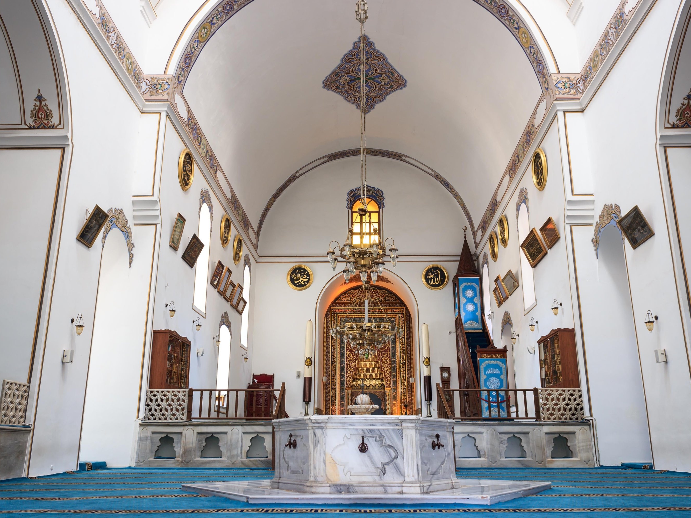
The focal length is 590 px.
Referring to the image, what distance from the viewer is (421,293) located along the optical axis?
47.9 ft

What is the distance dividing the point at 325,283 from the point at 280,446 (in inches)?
392

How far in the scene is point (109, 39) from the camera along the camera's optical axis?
7194 mm

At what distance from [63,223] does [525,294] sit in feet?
24.1

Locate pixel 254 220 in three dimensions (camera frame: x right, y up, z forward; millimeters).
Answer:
(-2186, 929, 14284)

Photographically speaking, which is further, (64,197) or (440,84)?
(440,84)

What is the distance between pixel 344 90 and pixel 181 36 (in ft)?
14.2

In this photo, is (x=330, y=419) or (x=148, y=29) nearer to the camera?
(x=330, y=419)

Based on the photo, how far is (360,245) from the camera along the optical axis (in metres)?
7.71

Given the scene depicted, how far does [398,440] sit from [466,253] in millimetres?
10304

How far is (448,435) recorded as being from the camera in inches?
185

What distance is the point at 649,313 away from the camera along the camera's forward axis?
629 cm

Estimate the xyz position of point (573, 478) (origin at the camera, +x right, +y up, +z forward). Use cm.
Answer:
(213, -205, 550)

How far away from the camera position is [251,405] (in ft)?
38.4

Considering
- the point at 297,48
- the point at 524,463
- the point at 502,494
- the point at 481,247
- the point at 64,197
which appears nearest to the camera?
the point at 502,494

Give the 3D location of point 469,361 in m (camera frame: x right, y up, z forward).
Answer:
(2.43, -2.03, 11.61)

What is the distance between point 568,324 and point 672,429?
207 centimetres

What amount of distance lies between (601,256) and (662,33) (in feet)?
9.15

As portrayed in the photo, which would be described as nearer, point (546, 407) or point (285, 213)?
point (546, 407)

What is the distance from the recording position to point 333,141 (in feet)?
47.2

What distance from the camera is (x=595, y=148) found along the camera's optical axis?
25.1 ft

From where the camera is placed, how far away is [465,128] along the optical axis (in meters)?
11.8

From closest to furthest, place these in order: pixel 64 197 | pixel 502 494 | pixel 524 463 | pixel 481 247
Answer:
pixel 502 494 < pixel 64 197 < pixel 524 463 < pixel 481 247
